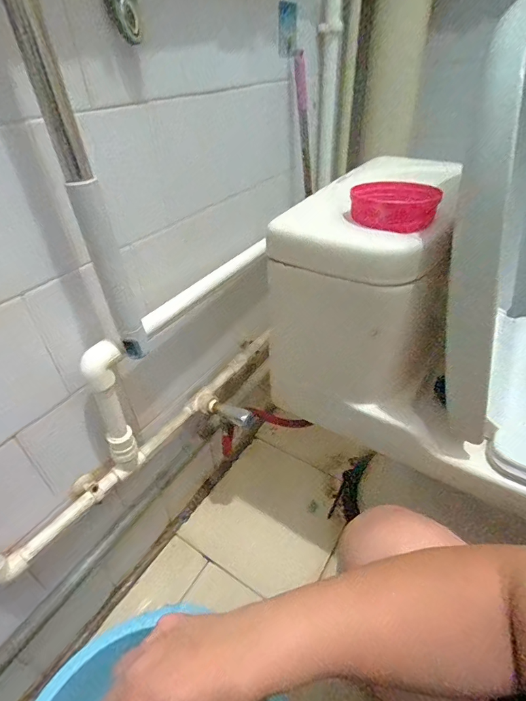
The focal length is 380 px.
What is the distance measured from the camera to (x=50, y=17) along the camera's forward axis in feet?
1.19

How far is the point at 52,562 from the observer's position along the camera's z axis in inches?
22.28

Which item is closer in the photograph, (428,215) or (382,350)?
(428,215)

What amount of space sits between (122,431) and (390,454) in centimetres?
37.0

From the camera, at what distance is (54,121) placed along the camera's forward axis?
322mm

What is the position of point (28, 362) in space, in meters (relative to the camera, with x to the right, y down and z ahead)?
(-0.271, 0.014, 0.442)

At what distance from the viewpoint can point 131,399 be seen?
61.6cm

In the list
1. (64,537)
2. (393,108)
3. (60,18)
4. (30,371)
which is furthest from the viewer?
(393,108)

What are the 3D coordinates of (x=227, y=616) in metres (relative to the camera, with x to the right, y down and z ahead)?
(-0.027, 0.199, 0.285)

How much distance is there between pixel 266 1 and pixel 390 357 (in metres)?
0.59

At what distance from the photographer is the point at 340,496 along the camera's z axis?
2.862ft

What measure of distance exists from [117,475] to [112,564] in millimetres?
281

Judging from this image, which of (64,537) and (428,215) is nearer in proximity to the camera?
(428,215)

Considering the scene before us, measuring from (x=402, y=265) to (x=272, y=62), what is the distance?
1.711 ft

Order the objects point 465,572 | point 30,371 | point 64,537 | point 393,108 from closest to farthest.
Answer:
point 465,572, point 30,371, point 64,537, point 393,108

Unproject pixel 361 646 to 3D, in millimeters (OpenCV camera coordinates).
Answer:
(68, 204, 263)

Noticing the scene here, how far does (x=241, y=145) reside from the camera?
785 mm

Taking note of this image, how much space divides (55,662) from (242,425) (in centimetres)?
49.9

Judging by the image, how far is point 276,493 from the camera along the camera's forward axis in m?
0.89

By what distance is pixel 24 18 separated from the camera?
0.931 feet

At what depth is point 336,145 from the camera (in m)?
0.89

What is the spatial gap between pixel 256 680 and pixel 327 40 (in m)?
0.95

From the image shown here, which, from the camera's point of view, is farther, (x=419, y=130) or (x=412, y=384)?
(x=419, y=130)
